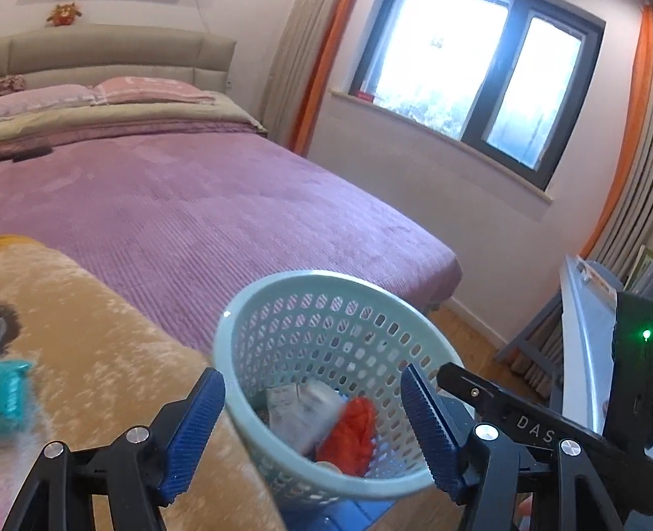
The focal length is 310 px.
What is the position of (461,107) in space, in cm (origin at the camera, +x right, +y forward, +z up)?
(82.7, 161.9, 97.9)

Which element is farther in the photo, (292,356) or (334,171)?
(334,171)

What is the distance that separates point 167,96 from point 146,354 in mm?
1639

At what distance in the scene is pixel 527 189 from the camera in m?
1.395

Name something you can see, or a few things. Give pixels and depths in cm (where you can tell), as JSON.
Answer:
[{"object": "tan plush blanket", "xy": [110, 362], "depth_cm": 16.1}, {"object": "pale teal perforated basket", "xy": [233, 342], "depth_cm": 25.1}, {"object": "purple bed", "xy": [192, 199], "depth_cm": 80.0}, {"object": "white desk", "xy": [584, 342]}, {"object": "red plastic bag", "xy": [350, 434], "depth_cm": 36.5}, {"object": "pink-white bottle", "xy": [304, 408], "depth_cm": 33.3}]

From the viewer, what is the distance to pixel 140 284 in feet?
1.575

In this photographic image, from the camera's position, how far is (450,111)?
167.4cm

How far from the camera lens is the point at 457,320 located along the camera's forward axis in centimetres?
177.1

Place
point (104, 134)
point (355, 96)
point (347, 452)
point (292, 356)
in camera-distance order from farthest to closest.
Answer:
point (355, 96)
point (104, 134)
point (292, 356)
point (347, 452)

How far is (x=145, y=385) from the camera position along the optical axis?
0.161 m

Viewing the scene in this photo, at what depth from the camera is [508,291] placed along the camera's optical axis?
156.2 centimetres

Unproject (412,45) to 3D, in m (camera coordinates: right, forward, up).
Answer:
(0.599, 1.704, 1.520)

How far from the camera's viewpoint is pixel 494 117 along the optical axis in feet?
4.942

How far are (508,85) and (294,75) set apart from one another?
1505 mm

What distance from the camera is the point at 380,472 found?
0.324 metres

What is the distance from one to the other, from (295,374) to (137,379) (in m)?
0.299

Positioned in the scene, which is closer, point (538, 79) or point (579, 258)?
point (579, 258)

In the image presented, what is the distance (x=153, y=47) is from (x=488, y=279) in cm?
249.7
